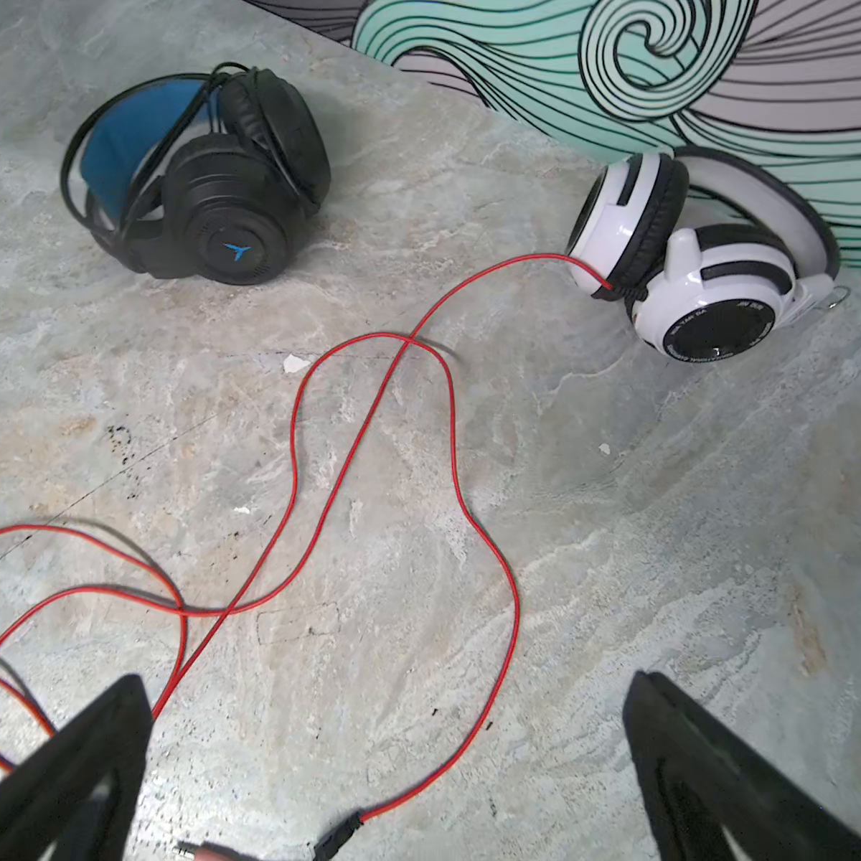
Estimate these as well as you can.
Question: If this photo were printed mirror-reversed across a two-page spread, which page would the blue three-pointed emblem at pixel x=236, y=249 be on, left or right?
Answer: Right.

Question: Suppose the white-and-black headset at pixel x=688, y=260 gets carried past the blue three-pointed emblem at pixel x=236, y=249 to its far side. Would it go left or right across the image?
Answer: Left.

